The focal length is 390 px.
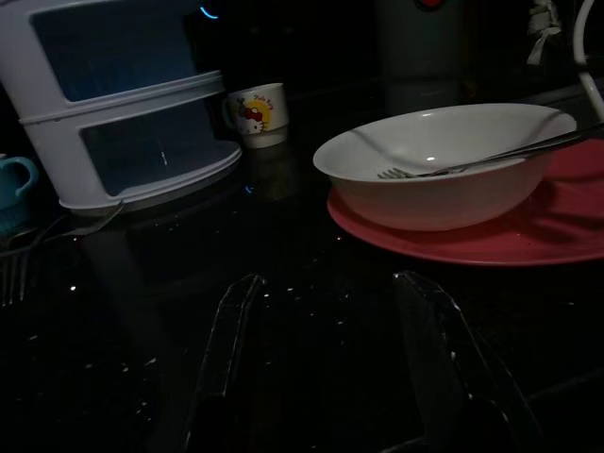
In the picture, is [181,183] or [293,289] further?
[181,183]

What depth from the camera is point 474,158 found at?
287mm

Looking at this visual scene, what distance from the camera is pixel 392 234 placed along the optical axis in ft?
0.785

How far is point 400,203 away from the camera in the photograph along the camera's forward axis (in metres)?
0.213

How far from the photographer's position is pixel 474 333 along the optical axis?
2.99 inches

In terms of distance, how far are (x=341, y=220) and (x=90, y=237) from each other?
0.863 ft

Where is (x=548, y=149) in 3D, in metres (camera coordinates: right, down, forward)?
(0.120, -0.037, 0.188)

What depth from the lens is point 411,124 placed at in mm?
318

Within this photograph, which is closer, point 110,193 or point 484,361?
point 484,361

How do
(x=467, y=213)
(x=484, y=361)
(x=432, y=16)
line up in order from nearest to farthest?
(x=484, y=361)
(x=467, y=213)
(x=432, y=16)

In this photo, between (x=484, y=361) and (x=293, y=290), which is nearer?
(x=484, y=361)

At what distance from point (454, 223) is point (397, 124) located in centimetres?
13.4

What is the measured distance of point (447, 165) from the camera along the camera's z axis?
0.978 ft

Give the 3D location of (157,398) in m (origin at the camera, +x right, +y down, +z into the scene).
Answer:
(-0.067, 0.079, 0.173)

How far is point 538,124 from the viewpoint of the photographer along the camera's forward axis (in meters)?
0.248

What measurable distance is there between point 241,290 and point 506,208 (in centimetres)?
17.6

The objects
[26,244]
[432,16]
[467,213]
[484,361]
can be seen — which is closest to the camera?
[484,361]

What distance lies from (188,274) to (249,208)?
11.2 cm

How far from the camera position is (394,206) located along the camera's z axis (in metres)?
0.218

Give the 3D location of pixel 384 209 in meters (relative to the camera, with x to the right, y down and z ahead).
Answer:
(0.046, -0.009, 0.225)

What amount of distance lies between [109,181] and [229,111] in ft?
0.755

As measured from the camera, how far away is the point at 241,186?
0.432m

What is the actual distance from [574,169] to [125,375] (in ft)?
1.046
